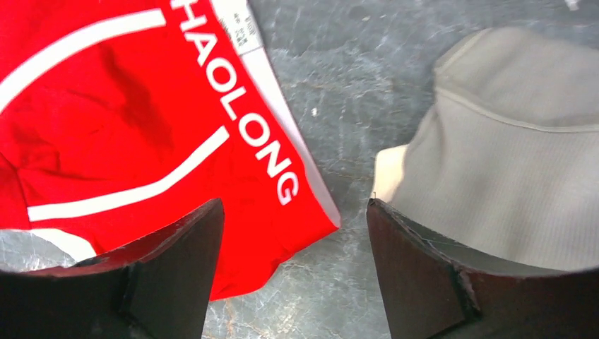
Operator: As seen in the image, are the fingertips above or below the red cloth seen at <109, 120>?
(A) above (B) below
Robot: B
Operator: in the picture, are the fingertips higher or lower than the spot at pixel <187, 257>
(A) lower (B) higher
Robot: B
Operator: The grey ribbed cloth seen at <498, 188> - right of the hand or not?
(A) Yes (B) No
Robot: A
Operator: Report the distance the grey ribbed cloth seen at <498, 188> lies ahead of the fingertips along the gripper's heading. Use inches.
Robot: 0.5 inches.
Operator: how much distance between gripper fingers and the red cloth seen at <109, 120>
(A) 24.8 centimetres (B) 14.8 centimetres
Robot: B
